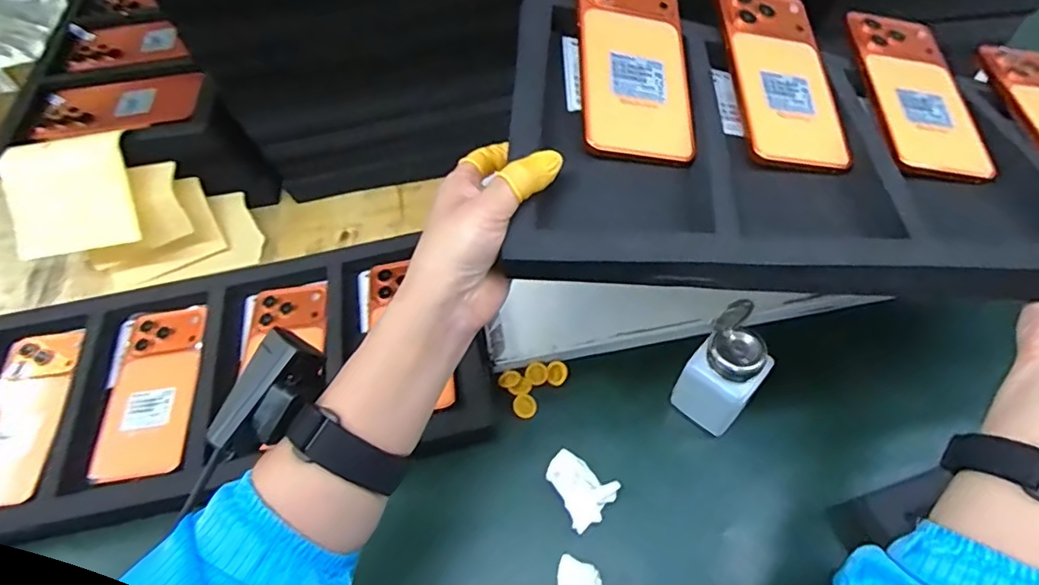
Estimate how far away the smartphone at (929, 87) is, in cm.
41.1
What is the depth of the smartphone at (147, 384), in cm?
51.3
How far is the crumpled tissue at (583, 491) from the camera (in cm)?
44.5
